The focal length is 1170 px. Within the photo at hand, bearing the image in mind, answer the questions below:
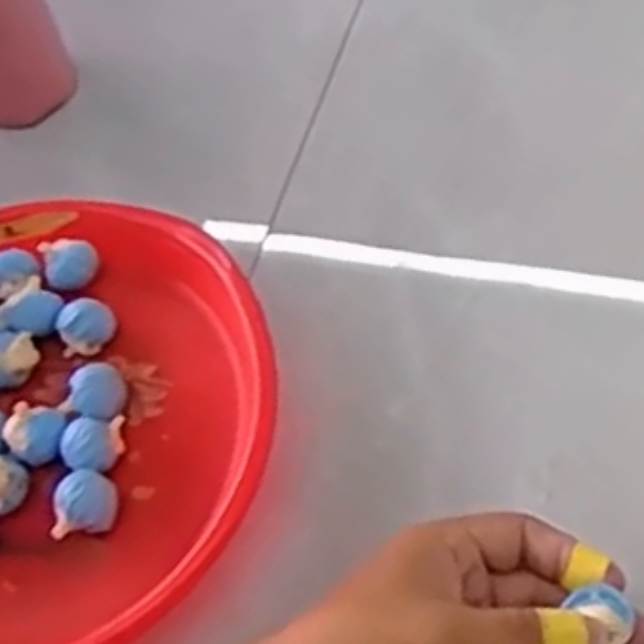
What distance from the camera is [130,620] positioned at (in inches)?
20.46

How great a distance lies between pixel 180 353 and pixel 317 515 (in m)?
0.119

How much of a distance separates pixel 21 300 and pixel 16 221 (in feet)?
0.162

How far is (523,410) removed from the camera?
574 millimetres

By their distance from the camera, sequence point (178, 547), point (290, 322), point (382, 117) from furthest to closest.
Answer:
1. point (382, 117)
2. point (290, 322)
3. point (178, 547)

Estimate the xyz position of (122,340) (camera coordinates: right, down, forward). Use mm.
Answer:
(-100, 7, 618)

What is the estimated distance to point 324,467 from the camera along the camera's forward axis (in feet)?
1.820

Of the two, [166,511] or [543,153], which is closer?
[166,511]

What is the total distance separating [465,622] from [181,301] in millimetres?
249

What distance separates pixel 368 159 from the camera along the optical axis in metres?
0.675

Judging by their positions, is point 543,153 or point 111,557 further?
point 543,153

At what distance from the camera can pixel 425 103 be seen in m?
0.694

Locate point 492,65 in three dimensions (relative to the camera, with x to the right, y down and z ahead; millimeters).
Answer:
(104, -158, 700)

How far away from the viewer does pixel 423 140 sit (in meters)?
0.679

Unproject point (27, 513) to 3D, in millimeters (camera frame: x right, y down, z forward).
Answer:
(-132, 85, 570)

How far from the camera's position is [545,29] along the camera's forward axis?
2.341 feet

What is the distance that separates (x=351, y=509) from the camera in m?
0.542

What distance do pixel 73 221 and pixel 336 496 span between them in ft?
0.694

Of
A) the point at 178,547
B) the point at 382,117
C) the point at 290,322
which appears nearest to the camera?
the point at 178,547

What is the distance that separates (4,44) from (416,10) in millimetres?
249

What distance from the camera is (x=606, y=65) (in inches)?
27.05

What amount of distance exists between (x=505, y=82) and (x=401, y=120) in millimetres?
69

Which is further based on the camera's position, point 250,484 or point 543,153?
point 543,153
